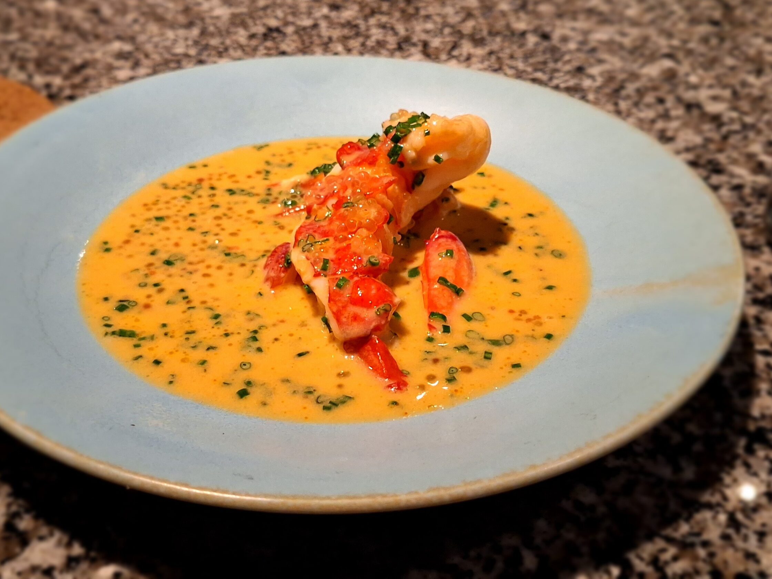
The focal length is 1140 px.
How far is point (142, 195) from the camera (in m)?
0.449
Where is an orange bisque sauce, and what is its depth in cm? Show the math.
Location: (280, 335)
Opposite edges: (79, 286), (587, 300)
Size in the image = √((587 − 79)² + (300 − 286)²) = 508 px
True size ≈ 17.1 cm
Depth = focal length × true size ÷ size in the image = 1140 × 17.1 ÷ 508 = 38.4 cm
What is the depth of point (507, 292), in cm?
38.7
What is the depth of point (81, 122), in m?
0.454
